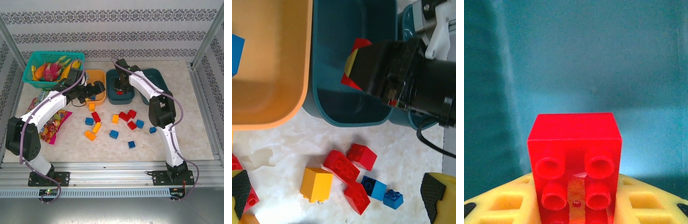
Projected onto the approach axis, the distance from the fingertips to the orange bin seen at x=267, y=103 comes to 14.6 cm.
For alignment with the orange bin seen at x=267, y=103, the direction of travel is left.
